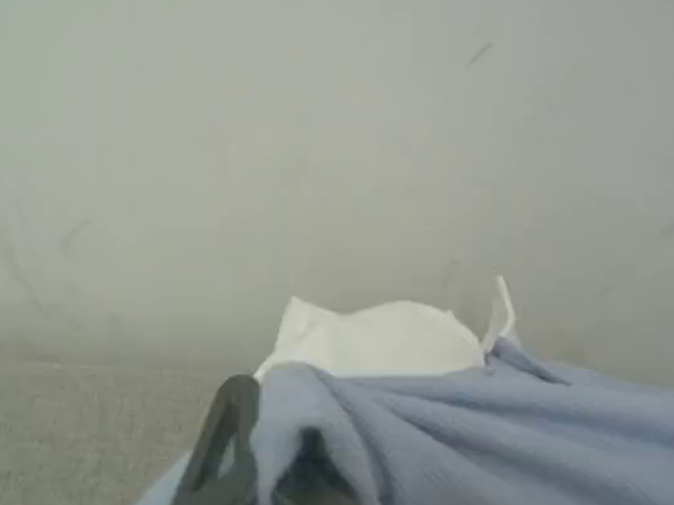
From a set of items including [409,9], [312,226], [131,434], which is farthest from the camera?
[312,226]

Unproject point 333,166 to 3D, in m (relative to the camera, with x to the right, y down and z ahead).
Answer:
(-0.003, -0.048, 0.364)

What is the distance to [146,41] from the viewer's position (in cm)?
32.0

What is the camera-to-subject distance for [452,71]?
33.3cm

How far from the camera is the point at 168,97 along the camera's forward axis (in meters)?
0.338

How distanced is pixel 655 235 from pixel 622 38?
0.128 meters

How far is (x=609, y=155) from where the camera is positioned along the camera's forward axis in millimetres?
363

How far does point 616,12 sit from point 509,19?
0.166ft

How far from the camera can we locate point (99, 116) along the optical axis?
0.343 metres

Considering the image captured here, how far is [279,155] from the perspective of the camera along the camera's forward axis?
0.359 metres

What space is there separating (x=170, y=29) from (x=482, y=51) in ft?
0.515

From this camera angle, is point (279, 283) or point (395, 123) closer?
point (395, 123)

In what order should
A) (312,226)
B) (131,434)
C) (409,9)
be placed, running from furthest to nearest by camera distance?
(312,226)
(409,9)
(131,434)

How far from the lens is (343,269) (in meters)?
0.405

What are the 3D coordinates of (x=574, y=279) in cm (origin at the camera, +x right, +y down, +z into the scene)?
(15.0, 1.8, 41.2)

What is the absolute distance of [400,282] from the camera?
41.2 centimetres

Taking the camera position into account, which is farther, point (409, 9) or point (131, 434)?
point (409, 9)

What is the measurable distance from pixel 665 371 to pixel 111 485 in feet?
1.297

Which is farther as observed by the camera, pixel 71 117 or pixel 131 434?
pixel 71 117

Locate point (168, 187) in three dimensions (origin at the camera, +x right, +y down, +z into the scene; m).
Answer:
(-0.101, -0.039, 0.371)

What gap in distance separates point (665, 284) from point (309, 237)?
0.756ft

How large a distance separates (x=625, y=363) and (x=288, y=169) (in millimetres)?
279

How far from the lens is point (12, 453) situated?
0.746ft
